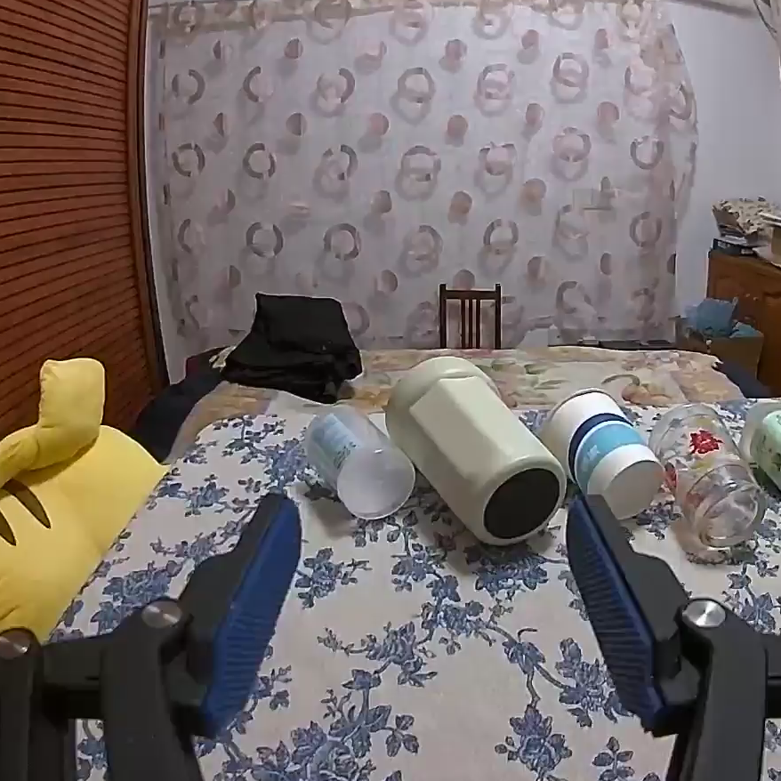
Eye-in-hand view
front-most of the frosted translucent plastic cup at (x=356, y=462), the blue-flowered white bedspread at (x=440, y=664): The blue-flowered white bedspread
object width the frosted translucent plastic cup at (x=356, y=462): 5 centimetres
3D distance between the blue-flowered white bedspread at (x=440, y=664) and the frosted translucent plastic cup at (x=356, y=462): 15 centimetres
